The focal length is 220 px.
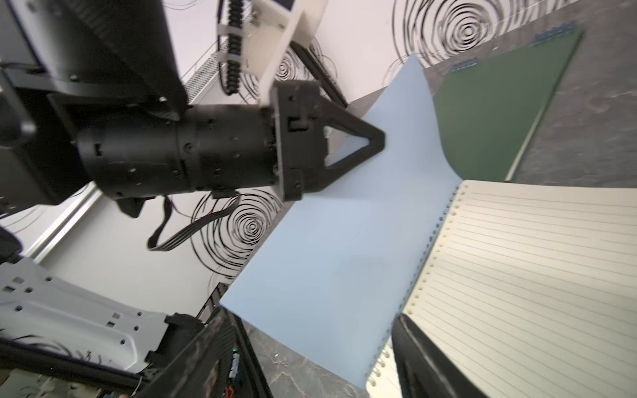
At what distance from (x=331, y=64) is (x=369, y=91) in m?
0.163

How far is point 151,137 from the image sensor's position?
0.126 metres

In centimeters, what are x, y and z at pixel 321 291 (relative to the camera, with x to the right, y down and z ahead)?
(0.8, 7.7, 19.8)

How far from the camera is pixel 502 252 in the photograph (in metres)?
0.224

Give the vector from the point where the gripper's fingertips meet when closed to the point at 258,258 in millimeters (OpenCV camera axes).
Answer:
(-41, -8, 76)

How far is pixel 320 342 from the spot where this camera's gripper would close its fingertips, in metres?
0.132

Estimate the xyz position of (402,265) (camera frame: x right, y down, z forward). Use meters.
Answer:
(0.102, 0.070, 0.250)

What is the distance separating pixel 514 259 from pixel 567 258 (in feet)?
0.113

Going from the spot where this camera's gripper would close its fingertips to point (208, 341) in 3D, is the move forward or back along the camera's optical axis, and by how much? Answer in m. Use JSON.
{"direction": "back", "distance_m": 0.019}

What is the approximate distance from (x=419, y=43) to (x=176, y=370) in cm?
72.2

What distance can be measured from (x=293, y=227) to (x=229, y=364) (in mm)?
97

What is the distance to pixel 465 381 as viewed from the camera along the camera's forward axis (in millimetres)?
60

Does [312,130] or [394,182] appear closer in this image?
[312,130]

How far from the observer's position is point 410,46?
0.585 meters

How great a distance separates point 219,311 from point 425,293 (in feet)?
1.749

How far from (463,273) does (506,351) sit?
0.069m

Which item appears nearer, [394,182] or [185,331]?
[394,182]

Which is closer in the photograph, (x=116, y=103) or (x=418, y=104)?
(x=116, y=103)

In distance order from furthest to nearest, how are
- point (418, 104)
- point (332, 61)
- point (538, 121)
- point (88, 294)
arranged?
point (332, 61), point (88, 294), point (538, 121), point (418, 104)

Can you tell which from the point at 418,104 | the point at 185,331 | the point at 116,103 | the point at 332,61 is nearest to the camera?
the point at 116,103

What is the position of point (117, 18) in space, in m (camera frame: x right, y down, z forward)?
(-0.082, -0.071, 0.094)

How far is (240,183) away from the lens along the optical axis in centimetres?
15.4

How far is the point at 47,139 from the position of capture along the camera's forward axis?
0.119 meters

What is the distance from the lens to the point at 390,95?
0.653ft

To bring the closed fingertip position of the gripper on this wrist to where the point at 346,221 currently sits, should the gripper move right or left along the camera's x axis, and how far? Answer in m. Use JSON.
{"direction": "right", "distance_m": 0.031}

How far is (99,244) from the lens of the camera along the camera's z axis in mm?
546

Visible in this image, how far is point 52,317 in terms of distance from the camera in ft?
0.856
